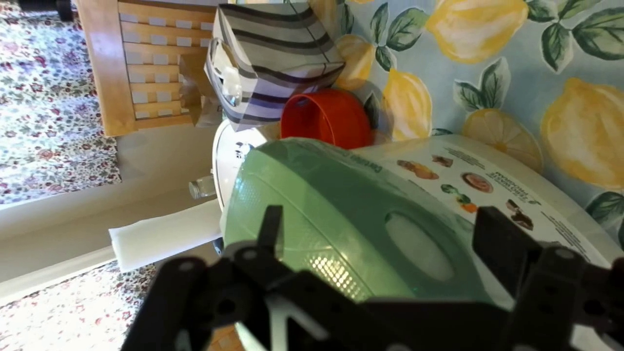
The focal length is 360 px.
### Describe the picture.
A black gripper is over a green and white container on a lemon-print tablecloth, with a red round object, a striped box, a wooden chair and floral curtains beyond.

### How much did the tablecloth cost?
Can't tell from the photo.

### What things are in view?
Green container, red round object, striped box, lemon-print tablecloth, wooden chair, floral curtains, black gripper

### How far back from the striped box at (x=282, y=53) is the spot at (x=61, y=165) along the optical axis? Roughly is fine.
approximately 1.28 m

